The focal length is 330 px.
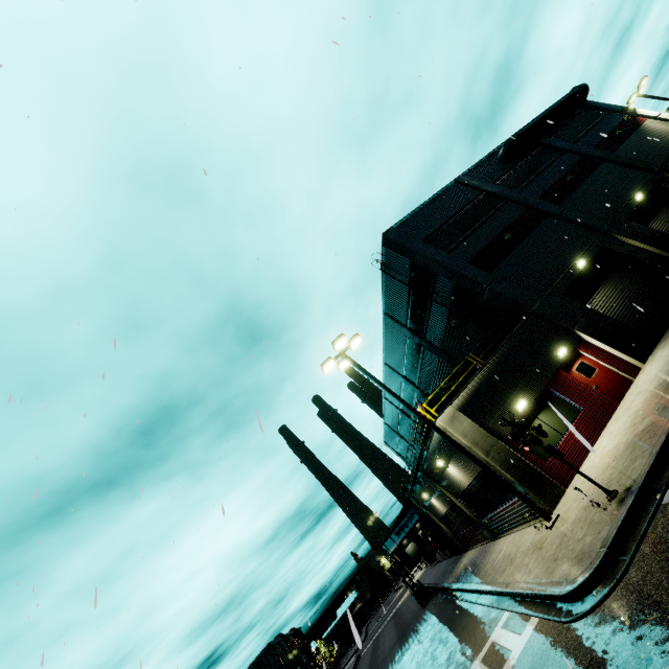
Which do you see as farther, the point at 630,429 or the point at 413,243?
the point at 413,243

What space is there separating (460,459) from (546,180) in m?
20.6

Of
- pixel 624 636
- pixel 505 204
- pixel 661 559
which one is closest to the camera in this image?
pixel 624 636

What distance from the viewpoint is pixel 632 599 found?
5.60 metres

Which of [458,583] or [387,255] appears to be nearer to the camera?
[458,583]

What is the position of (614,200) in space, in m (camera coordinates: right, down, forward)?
(17.93, -8.61, 21.45)

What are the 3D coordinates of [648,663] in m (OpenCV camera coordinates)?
(4.21, 4.41, 4.48)

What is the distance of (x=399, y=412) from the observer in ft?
131

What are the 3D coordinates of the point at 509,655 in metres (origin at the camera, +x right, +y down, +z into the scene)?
(4.23, 7.77, 8.09)

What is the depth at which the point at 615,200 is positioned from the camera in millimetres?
21438

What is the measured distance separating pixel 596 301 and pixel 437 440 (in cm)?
1112

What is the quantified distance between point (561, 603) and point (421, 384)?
24472 millimetres

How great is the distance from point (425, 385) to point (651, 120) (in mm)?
27771

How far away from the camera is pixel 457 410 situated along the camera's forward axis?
14.3 m

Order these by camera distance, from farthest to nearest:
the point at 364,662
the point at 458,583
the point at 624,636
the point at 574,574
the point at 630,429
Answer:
the point at 364,662
the point at 458,583
the point at 630,429
the point at 574,574
the point at 624,636

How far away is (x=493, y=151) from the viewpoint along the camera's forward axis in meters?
26.5

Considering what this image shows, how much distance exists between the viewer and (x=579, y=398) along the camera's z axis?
14.1 m

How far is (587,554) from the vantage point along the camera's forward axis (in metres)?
7.35

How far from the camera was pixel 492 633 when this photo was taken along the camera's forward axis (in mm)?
9938

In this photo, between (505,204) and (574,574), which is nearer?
(574,574)

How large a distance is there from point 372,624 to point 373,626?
482 inches

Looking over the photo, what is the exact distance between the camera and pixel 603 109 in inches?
1119

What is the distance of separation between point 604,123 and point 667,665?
36.0m
